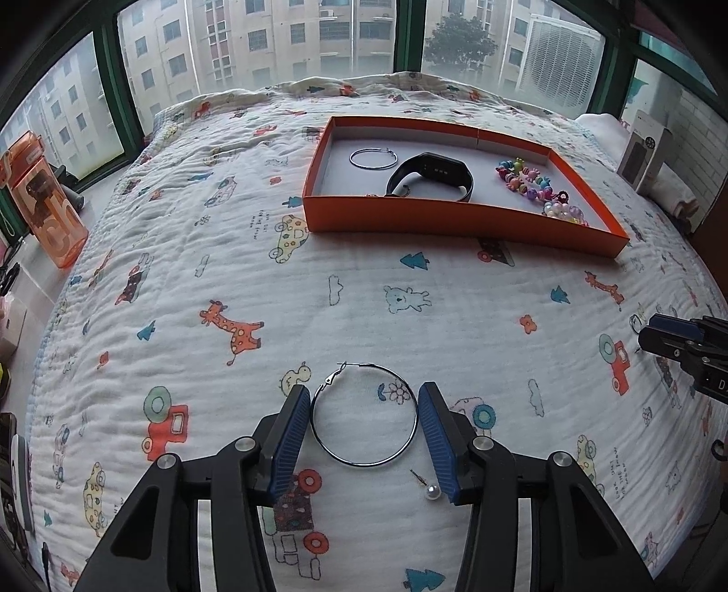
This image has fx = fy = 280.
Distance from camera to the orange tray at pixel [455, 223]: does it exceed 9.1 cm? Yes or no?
yes

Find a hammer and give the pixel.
The camera can't see the hammer from here.

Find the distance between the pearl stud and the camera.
Roughly 10.5 cm.

